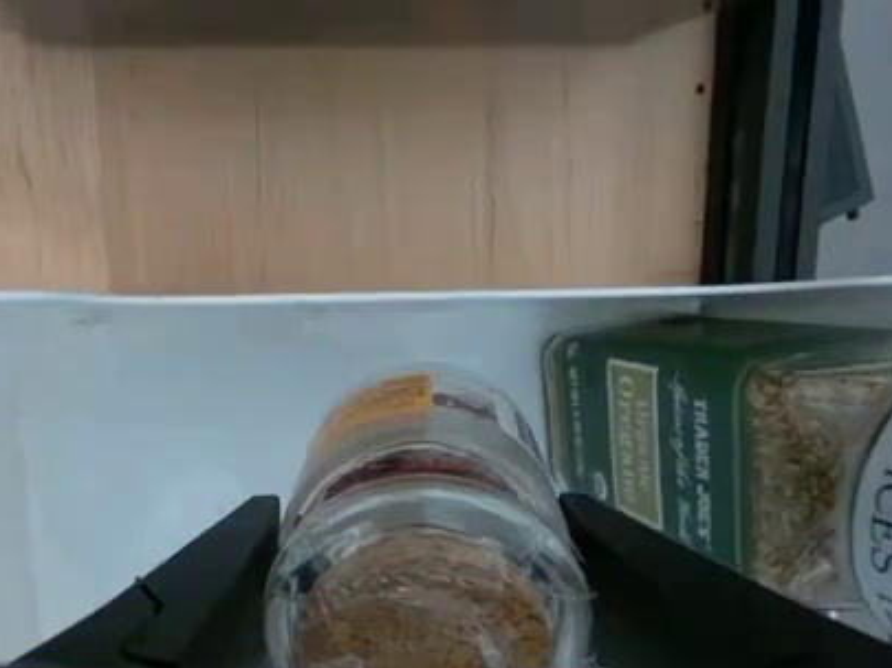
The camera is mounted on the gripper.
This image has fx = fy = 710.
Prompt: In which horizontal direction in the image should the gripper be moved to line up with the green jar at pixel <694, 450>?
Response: Right

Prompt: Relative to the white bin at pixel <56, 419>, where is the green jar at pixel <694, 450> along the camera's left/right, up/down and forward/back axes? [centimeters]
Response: Right: 13.3 cm, down: 0.4 cm and back: 4.4 cm

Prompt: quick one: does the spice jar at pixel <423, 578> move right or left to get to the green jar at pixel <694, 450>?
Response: Right

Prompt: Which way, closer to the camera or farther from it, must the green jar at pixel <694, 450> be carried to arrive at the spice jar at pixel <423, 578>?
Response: Closer

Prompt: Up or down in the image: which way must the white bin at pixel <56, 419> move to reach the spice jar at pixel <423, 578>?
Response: Down

